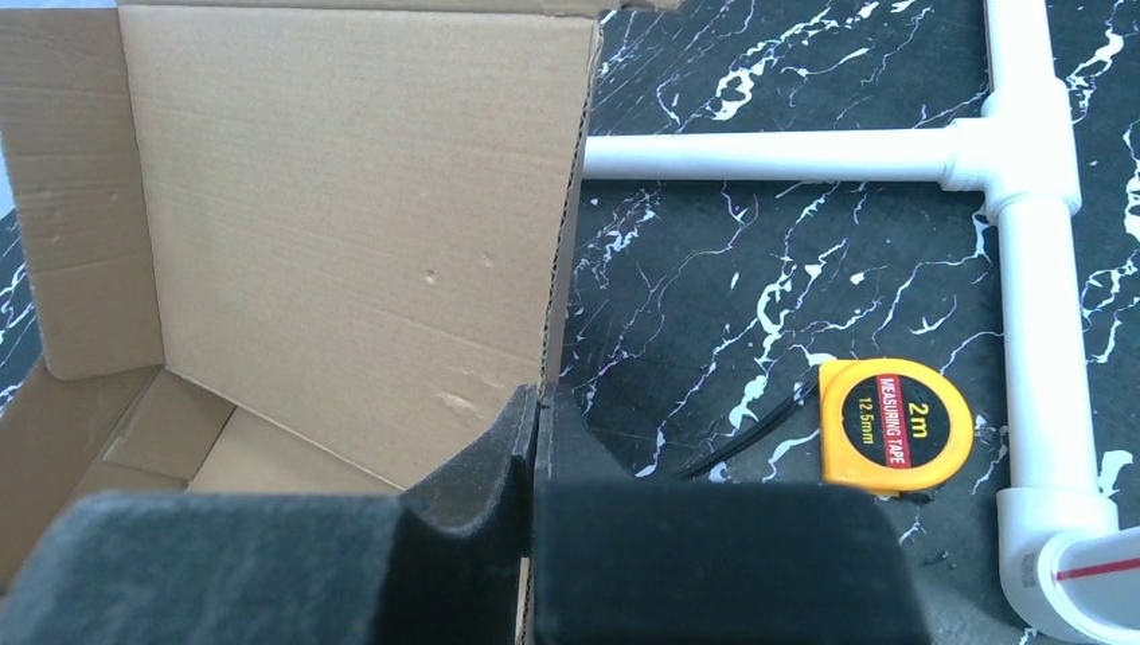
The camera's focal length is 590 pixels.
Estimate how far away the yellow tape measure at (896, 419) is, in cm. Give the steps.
Physical size ≈ 5.5 cm
Endpoints: (894, 359), (899, 492)
Apparent size = √((899 − 894)² + (492 − 359)²) = 133 px
Depth = focal length × physical size ÷ apparent size = 590 × 5.5 ÷ 133 = 24.4 cm
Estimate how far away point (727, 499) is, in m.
0.033
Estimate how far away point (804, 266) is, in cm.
30.1
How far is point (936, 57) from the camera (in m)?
0.332
